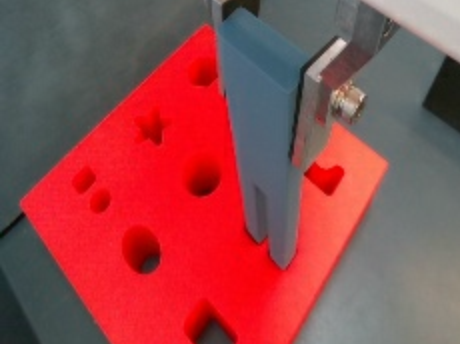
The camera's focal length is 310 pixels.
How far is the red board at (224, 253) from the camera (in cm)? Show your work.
True size: about 22.7 cm
Edge pixels: (79, 145), (305, 314)
Apparent size = sqrt((305 - 79)^2 + (314 - 145)^2) = 282 px
Depth = focal length * true size / apparent size = 310 * 22.7 / 282 = 25.0 cm
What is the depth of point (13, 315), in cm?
26.2
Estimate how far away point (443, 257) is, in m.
0.290
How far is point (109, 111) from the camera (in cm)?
34.6
